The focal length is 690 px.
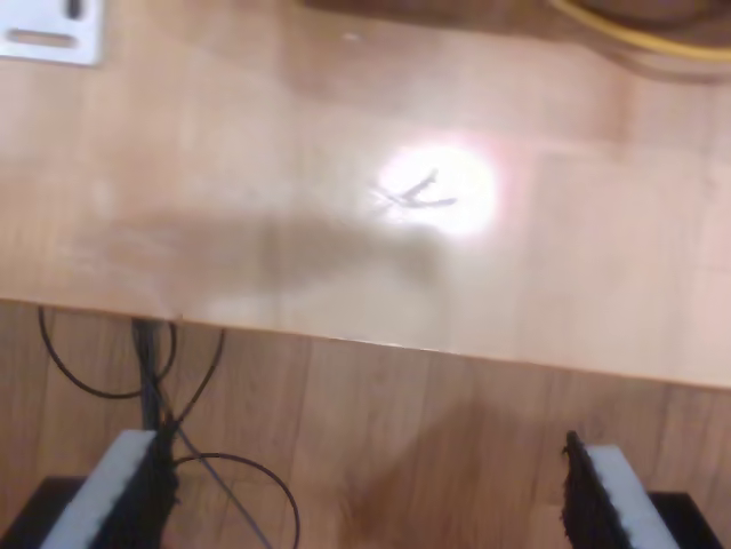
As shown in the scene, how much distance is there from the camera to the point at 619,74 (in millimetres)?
318

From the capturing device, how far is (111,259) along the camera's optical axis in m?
0.313

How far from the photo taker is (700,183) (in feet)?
1.072

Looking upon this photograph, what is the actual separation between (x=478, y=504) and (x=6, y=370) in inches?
32.74

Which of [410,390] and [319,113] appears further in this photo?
[410,390]

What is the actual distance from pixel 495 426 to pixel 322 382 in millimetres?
310

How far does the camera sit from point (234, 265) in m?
0.318

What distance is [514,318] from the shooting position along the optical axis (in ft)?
1.081

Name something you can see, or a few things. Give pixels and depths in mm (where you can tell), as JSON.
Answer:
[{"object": "white bracket", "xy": [46, 34], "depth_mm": 297}, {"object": "cable", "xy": [640, 40]}, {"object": "wooden tabletop", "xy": [343, 206], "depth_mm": 318}]

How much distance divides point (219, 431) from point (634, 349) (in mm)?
967

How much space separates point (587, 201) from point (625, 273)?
3.9 centimetres

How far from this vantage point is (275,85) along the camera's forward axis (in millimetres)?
308

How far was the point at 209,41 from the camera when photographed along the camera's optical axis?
302mm

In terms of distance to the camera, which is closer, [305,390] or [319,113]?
[319,113]

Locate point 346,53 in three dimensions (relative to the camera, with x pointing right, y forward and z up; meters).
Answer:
(-0.012, 0.308, 0.096)

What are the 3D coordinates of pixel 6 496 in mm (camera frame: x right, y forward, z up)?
(-621, 1182, -380)

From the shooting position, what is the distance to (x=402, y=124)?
0.315 meters
